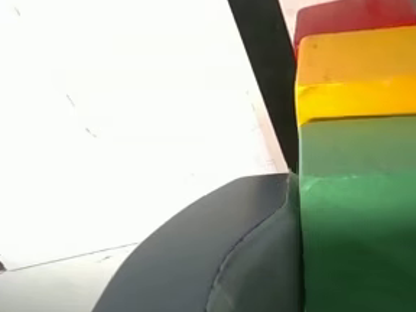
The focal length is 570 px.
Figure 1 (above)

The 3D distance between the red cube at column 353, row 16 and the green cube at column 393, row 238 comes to 0.12 m.
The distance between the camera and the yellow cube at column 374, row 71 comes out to 0.14 m.
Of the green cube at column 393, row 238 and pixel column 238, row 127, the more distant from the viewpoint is pixel column 238, row 127.
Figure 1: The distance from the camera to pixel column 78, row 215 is 0.28 m.
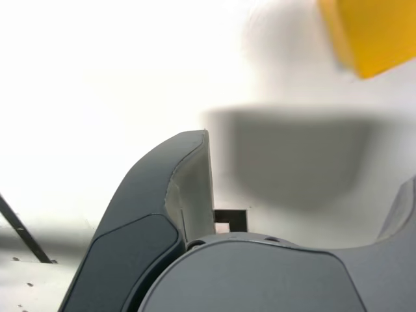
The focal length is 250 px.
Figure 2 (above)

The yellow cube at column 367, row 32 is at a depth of 0.14 m.
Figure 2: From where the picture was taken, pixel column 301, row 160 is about 0.19 m away.
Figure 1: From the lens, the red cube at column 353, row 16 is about 0.20 m away.
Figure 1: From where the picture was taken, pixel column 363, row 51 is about 0.15 m away.
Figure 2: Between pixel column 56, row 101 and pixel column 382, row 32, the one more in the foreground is pixel column 382, row 32.
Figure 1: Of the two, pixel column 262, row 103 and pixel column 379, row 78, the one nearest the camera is pixel column 379, row 78.
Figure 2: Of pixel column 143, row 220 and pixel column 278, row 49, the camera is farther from pixel column 278, row 49.
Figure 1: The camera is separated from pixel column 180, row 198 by 0.27 m.
